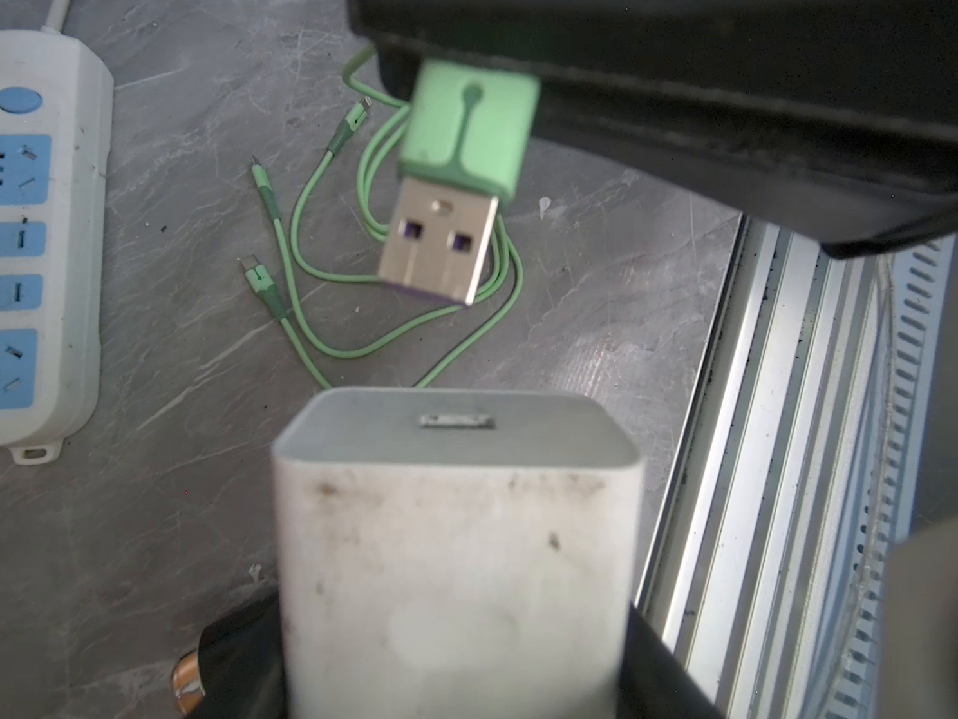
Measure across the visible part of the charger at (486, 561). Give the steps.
Actual size ≈ 5.0 cm
Edge pixels: (278, 561), (633, 561)
Size in the image = 633 - 278 = 355 px
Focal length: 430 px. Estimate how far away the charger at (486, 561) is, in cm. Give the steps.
Distance from the camera = focal length * actual size / size in the image = 430 * 5.0 / 355 = 6.1 cm
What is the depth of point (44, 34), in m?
0.216
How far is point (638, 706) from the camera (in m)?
0.064
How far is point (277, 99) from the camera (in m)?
0.256
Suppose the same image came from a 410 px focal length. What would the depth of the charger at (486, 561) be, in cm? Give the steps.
Distance from the camera = focal length * actual size / size in the image = 410 * 5.0 / 355 = 5.8 cm
